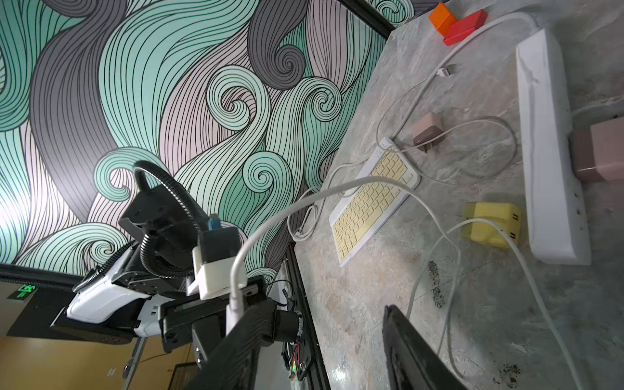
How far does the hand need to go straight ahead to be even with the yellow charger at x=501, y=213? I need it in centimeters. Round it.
I'd say 13 centimeters.
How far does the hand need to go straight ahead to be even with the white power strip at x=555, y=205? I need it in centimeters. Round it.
I'd say 9 centimeters.
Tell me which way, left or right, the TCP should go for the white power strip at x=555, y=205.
Right.
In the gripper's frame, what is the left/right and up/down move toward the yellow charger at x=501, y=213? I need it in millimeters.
Move the gripper 183 millimeters to the right and 28 millimeters down.
